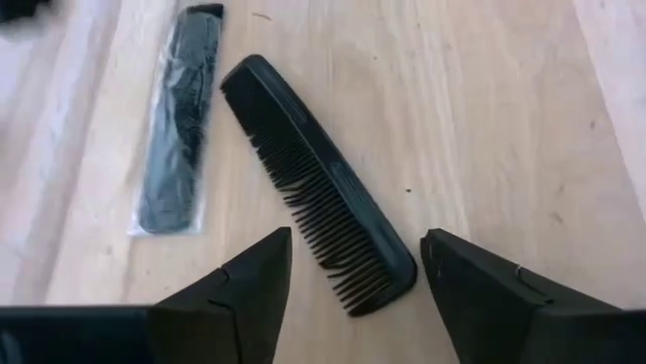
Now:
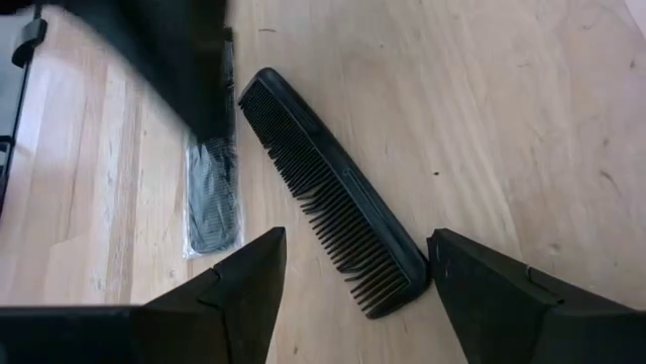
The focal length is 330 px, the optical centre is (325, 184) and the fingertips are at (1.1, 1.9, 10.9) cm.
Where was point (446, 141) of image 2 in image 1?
[422, 161]
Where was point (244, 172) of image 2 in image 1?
[212, 155]
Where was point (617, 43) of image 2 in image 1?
[582, 103]
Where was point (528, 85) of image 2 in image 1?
[504, 124]
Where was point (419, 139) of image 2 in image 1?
[397, 154]
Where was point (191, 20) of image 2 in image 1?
out of view
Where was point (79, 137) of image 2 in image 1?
[20, 86]
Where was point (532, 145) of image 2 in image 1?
[498, 180]
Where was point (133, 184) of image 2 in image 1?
[80, 146]
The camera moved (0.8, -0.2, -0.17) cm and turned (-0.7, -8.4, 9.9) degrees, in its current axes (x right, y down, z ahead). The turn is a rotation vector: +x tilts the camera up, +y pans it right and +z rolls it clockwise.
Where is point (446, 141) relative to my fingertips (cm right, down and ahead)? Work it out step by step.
Match in image 1: (422, 161)
Lens distortion: small
Corrected for the turn = (422, 161) rotated by (0.7, 8.4, -9.9) degrees = (471, 134)
Disparity in x = 471 - 446 = 25 px
Pixels from centre = 471 - 325 = 146 px
Depth = (focal length * move right - pixels from centre * move ahead) / disparity = (330 * 0.8 - 146 * (-0.17)) / 25 = (264 - (-24.82)) / 25 = 288.82 / 25 = 11.6 cm
Right of the camera = (x - centre x) * depth / focal length = (446 - 325) * 11.6 / 330 = 4.3 cm
Down from the camera = (y - centre y) * depth / focal length = (141 - 184) * 11.6 / 330 = -1.5 cm
Offset = (right, down, depth) - fingertips = (4.3, -1.5, 11.6) - (1.1, 1.9, 10.9) = (3.2, -3.4, 0.7) cm
Between the fingers? no
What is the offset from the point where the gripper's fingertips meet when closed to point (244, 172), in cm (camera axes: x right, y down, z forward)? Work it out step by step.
Match in image 1: (212, 155)
Lens distortion: small
Corrected for the turn = (212, 155) rotated by (0.7, 8.4, -9.9) degrees = (260, 167)
Disparity in x = 260 - 244 = 16 px
Pixels from centre = 260 - 325 = -65 px
Depth = (focal length * move right - pixels from centre * move ahead) / disparity = (330 * 0.8 - (-65) * (-0.17)) / 16 = (264 - 11.05) / 16 = 252.95 / 16 = 15.8 cm
Right of the camera = (x - centre x) * depth / focal length = (244 - 325) * 15.8 / 330 = -3.9 cm
Down from the camera = (y - centre y) * depth / focal length = (172 - 184) * 15.8 / 330 = -0.6 cm
Offset = (right, down, depth) - fingertips = (-3.9, -0.6, 15.8) - (1.1, 1.9, 10.9) = (-5.0, -2.5, 4.9) cm
Between the fingers? no
